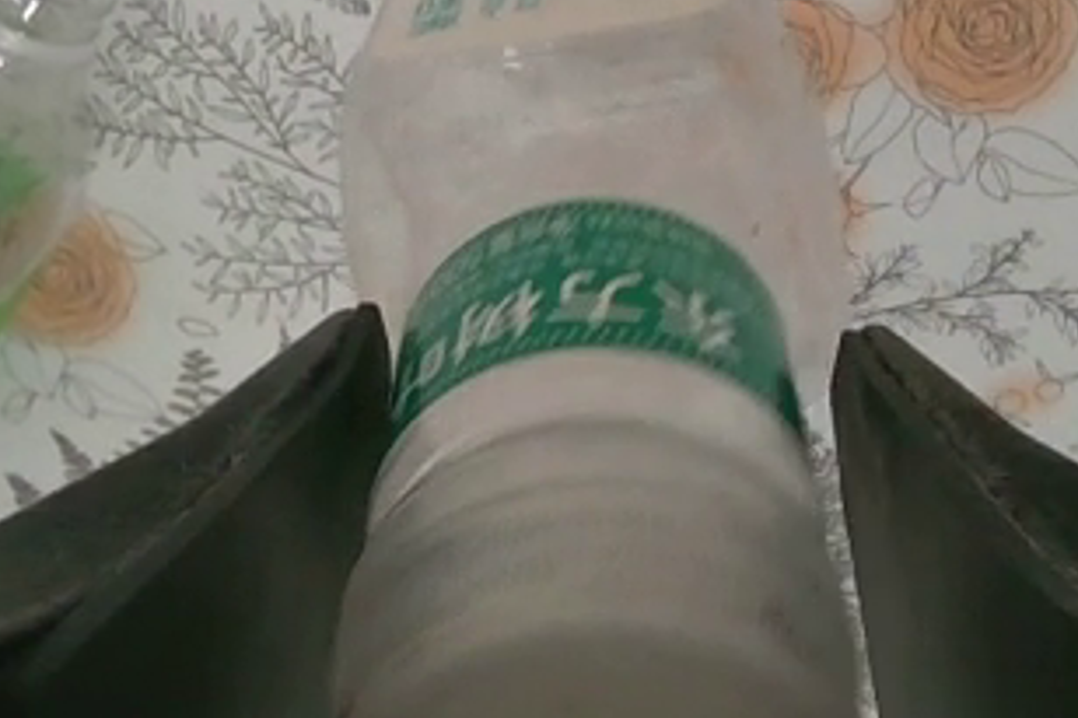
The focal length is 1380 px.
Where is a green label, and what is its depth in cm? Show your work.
Location: (572, 274)
Endpoints: (415, 314), (779, 317)
Span in the image = sqrt((779 - 415)**2 + (317 - 314)**2) = 364 px
Physical span ~ 3.5 cm
Distance from the camera = focal length * physical span / span in the image = 1380 * 3.5 / 364 = 13.3 cm
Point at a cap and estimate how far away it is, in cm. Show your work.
Location: (596, 656)
Endpoints: (337, 703), (859, 703)
Span in the image = 859 - 337 = 522 px
Physical span ~ 3.8 cm
Distance from the camera = focal length * physical span / span in the image = 1380 * 3.8 / 522 = 10.0 cm
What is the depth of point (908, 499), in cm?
11.0
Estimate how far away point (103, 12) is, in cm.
29.0
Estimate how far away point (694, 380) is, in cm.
11.4
